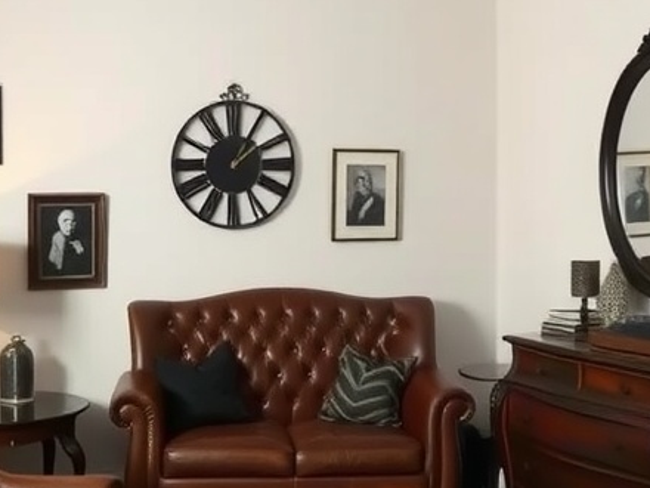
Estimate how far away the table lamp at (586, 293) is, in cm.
517.6
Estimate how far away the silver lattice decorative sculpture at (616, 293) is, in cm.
540.2
